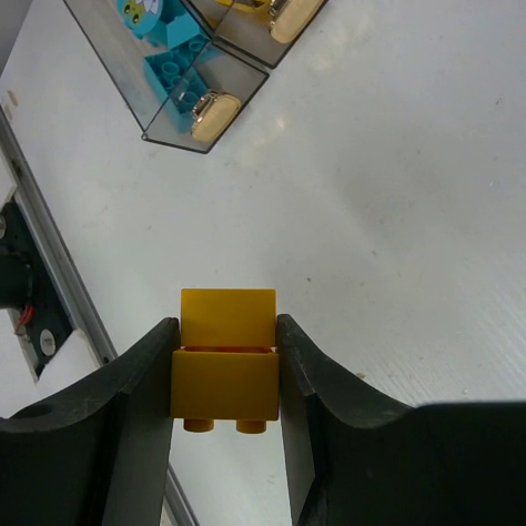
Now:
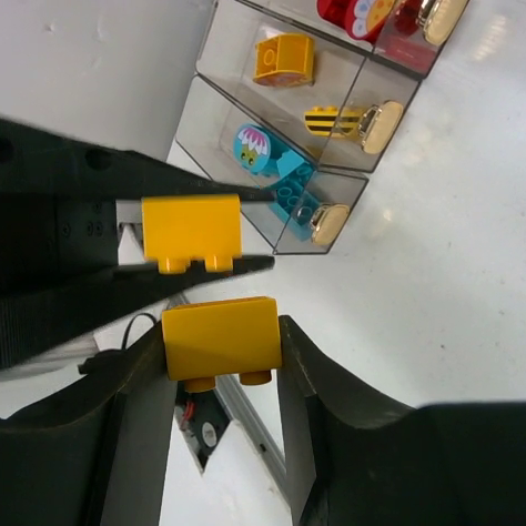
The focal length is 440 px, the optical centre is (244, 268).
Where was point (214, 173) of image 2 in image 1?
[90, 29]
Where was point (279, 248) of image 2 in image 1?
[149, 132]
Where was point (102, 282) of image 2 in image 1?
moved
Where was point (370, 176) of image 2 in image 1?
[270, 72]
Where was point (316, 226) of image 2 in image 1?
[199, 116]
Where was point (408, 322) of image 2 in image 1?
[278, 248]
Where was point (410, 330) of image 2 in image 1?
[278, 256]
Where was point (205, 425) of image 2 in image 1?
[44, 332]
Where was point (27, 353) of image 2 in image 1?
moved
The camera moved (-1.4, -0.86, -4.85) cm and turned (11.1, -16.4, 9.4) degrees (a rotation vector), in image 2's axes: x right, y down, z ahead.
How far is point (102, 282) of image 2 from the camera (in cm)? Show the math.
Same point in image 1: it moved, so can't triangulate
Depth ≈ 16.1 cm
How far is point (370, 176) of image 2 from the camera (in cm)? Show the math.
Same point in image 1: (270, 72)
Lens distortion: small
Corrected for the turn = (270, 72) rotated by (-11.1, 16.4, -9.4) degrees = (370, 149)
Parallax in y = 149 − 176 = -27 px
Pixels from centre = 149 − 268 = -119 px
Depth = (focal length × move down − pixels from centre × move ahead) / parallax = (440 × (-0.86) − (-119) × (-4.85)) / (-27) = (-378.4 − 577.15) / (-27) = -955.55 / (-27) = 35.4 cm
